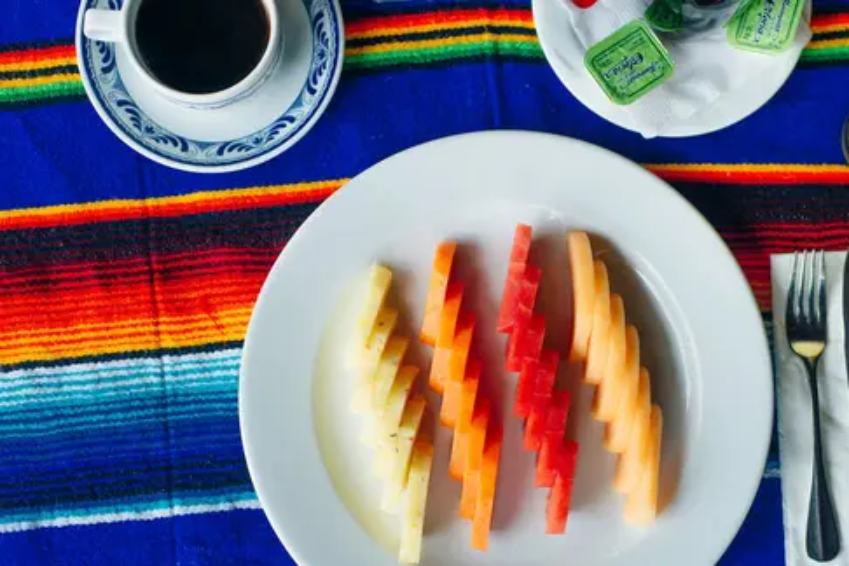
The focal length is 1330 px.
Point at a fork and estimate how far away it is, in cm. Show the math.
Pixel: (811, 353)
Edge pixels: (804, 252), (825, 559)
Size in pixels = √((825 - 804)² + (559 - 252)²) = 308 px
Physical size ≈ 18.5 cm
Distance = focal length · physical size / size in pixels = 1330 · 18.5 / 308 = 79.9 cm
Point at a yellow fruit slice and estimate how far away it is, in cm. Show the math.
Pixel: (580, 292)
Edge pixels: (580, 231), (582, 360)
Size in pixels = √((582 - 580)² + (360 - 231)²) = 129 px
Physical size ≈ 7.6 cm
Distance = focal length · physical size / size in pixels = 1330 · 7.6 / 129 = 78.4 cm
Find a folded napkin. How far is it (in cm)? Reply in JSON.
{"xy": [839, 423], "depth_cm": 80.1}
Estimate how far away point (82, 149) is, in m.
0.81
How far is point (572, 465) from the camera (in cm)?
78.4
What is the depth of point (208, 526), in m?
0.80
